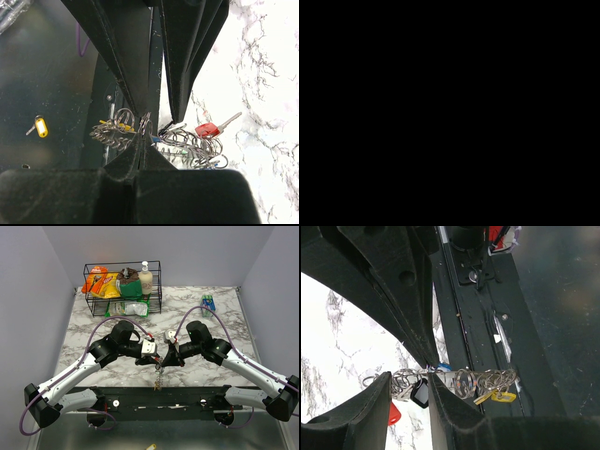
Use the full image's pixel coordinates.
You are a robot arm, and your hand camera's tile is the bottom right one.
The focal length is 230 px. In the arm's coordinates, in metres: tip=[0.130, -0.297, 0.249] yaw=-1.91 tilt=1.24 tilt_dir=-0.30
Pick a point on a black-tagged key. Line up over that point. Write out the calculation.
Black-tagged key: pixel (419, 394)
Spot straight below the gripper: (416, 389)
Error right in the image ≈ 0.003 m
Error up in the image ≈ -0.003 m
Image right, in the arm's axes = (cos(yaw), sin(yaw)) = (cos(-1.91), sin(-1.91)) = (-0.333, -0.943)
Image up, in the arm's axes = (-sin(yaw), cos(yaw)) = (0.943, -0.333)
Move = error right * image right + error up * image up = 0.003 * (-0.333, -0.943) + (-0.003) * (0.943, -0.333) = (-0.004, -0.002) m
New position = tip + move = (0.130, -0.297) + (-0.004, -0.002) = (0.126, -0.299) m
Distance to move = sqrt((-0.004)^2 + (-0.002)^2) = 0.004 m
Lined up before the move (within 0.02 m)? 0.004 < 0.02, so yes
